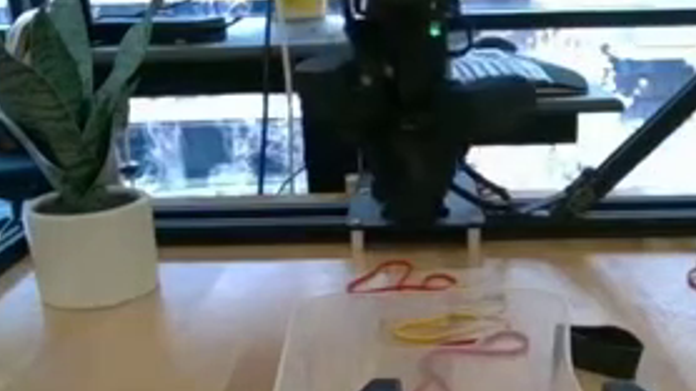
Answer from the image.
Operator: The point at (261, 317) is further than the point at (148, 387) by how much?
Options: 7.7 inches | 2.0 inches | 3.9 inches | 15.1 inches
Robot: 3.9 inches
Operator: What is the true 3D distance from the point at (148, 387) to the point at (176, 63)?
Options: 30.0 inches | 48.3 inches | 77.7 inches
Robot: 30.0 inches
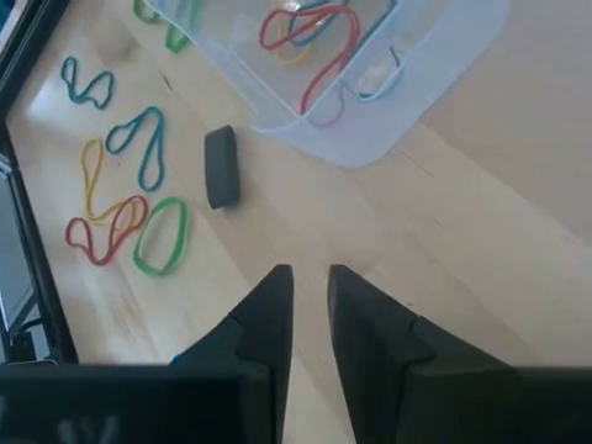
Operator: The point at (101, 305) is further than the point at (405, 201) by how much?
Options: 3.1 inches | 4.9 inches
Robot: 4.9 inches
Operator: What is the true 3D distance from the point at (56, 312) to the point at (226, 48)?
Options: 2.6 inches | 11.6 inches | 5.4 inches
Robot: 11.6 inches
